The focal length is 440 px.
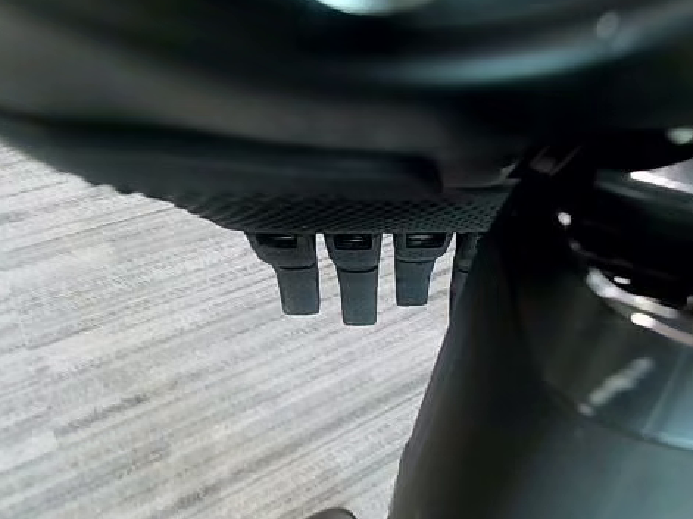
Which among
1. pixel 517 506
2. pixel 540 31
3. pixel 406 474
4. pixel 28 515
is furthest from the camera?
pixel 28 515

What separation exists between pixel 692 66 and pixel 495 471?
6.1 cm

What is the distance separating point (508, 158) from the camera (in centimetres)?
6.0

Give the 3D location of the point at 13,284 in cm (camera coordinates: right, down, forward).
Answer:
(-40.2, 3.3, 60.6)

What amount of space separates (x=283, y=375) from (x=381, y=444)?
0.527 ft

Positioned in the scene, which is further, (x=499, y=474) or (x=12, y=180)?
(x=12, y=180)

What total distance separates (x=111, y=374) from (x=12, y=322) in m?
0.13

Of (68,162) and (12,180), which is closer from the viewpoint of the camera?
(68,162)

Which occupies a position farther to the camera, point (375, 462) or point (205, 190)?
point (375, 462)

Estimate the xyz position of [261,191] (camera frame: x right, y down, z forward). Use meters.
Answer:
(-0.013, -0.010, 0.073)

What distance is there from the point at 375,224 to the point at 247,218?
2.5 cm

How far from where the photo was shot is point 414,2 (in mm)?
46

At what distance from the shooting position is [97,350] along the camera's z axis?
23.24 inches

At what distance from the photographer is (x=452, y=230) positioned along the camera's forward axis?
9.2 centimetres

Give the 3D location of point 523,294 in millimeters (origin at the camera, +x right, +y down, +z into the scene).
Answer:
(25, 5, 62)

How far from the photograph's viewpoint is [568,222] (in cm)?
6.2

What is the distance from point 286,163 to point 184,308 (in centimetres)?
59.3

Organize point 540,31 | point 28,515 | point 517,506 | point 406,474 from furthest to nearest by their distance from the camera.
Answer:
point 28,515 → point 406,474 → point 517,506 → point 540,31

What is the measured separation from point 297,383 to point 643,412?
1.886 feet

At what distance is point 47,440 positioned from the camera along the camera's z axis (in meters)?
0.55

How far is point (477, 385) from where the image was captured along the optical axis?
0.226ft

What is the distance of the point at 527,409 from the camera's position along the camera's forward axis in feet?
0.20

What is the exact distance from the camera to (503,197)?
78 mm
